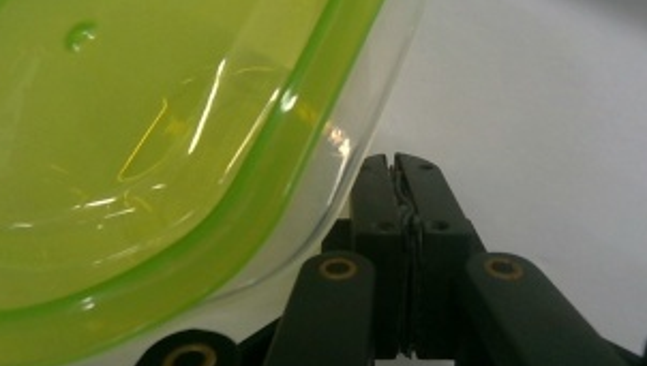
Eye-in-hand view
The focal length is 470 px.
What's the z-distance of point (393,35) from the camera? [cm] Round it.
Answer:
about 13 cm
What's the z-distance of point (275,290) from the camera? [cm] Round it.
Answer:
about 11 cm
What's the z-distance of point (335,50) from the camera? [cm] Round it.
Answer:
about 13 cm
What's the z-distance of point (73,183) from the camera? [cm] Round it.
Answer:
about 14 cm
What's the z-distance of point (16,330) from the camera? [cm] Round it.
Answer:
about 11 cm
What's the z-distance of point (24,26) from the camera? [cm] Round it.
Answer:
about 18 cm
